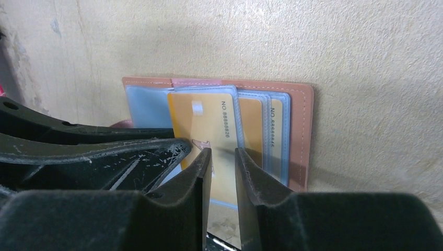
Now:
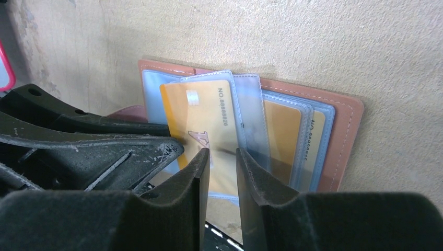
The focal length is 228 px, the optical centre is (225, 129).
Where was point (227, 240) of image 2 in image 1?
[213, 239]
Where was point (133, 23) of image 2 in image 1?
[111, 45]
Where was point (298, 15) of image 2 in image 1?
[238, 24]
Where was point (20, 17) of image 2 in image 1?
[13, 51]
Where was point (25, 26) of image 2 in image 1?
[18, 59]
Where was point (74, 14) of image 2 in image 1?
[60, 44]
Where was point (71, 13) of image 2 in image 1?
[58, 43]
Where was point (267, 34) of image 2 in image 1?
[217, 42]
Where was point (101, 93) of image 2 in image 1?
[89, 112]
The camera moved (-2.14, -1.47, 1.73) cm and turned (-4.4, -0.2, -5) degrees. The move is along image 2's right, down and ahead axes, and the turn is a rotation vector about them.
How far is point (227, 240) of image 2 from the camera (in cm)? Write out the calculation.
In image 1: (213, 239)
Lens distortion: small
With the camera's turn undone = (213, 239) rotated by (4.4, 0.2, 5) degrees = (206, 217)
Parallax in y = 217 - 240 = -23 px
Pixels from centre = 217 - 129 = 88 px
Depth = (focal length * move down - pixels from centre * move ahead) / parallax = (228 * (-1.47) - 88 * 1.73) / (-23) = (-335.16 - 152.24) / (-23) = -487.4 / (-23) = 21.2 cm
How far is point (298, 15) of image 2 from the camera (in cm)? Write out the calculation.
In image 1: (238, 24)
Lens distortion: small
With the camera's turn undone = (238, 24) rotated by (4.4, 0.2, 5) degrees = (250, 4)
Parallax in x = 250 - 298 = -48 px
Pixels from centre = 250 - 225 = 25 px
Depth = (focal length * move right - pixels from centre * move ahead) / parallax = (228 * (-2.14) - 25 * 1.73) / (-48) = (-487.92 - 43.25) / (-48) = -531.17 / (-48) = 11.1 cm
